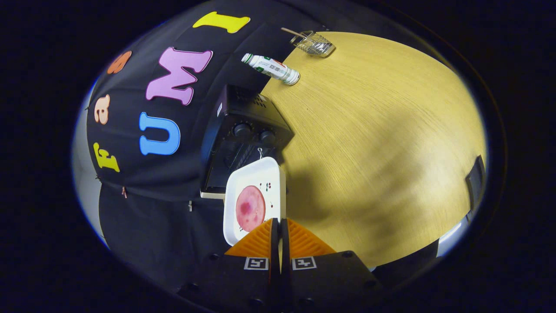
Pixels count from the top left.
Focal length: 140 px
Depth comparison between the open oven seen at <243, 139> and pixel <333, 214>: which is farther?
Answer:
the open oven seen at <243, 139>
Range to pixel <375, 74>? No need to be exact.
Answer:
19 cm
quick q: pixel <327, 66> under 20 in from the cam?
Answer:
yes
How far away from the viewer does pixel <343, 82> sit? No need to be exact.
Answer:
26 cm
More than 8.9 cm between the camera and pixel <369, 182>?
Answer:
yes
